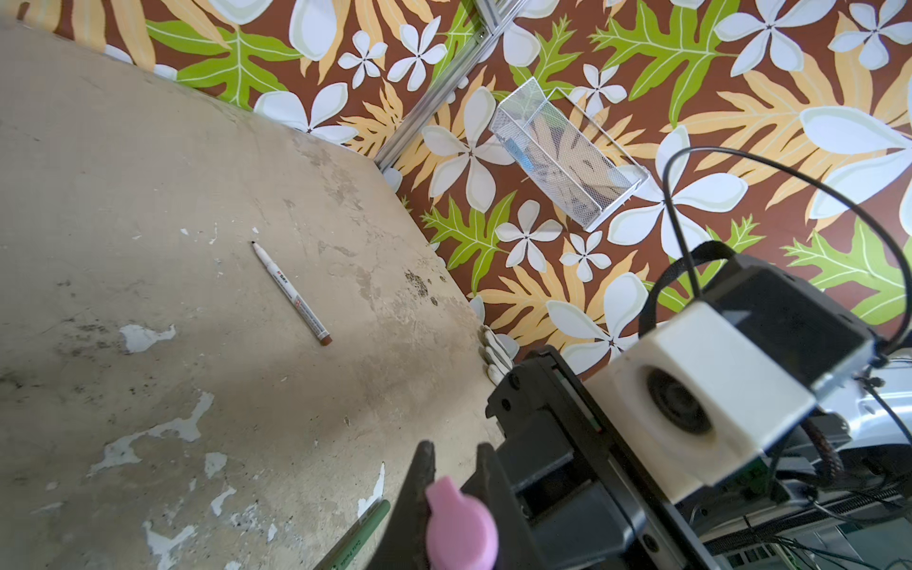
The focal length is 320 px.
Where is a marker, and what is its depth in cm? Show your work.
Position in the image: (273, 270)
Opposite edges: (253, 241), (328, 343)
Size in pixels = √((328 − 253)² + (343 − 241)²) = 127 px
Physical size ≈ 13.1 cm
Depth = focal length × physical size ÷ size in pixels = 320 × 13.1 ÷ 127 = 33.0 cm
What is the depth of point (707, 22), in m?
0.56
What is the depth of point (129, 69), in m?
0.36
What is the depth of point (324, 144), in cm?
62.5
